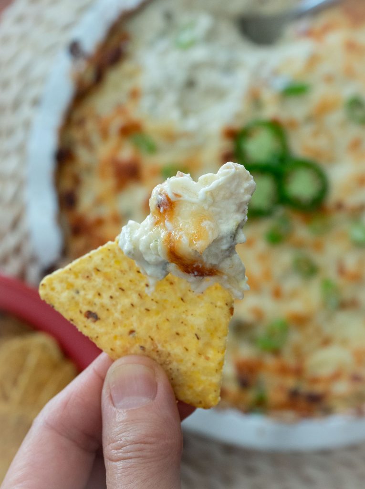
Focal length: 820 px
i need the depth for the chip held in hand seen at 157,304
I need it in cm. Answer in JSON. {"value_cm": 22.3}
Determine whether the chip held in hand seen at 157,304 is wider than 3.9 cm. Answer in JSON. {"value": true}
